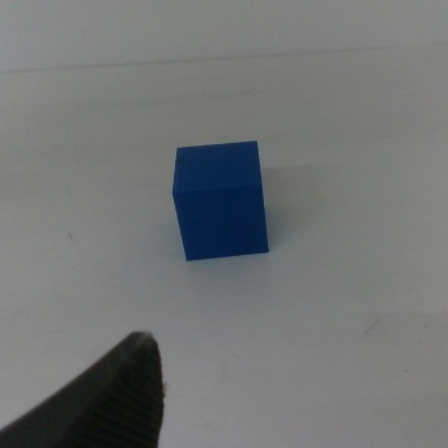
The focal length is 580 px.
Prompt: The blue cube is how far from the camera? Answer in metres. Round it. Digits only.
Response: 0.33

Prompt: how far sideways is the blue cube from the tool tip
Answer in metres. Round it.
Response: 0.05 to the left

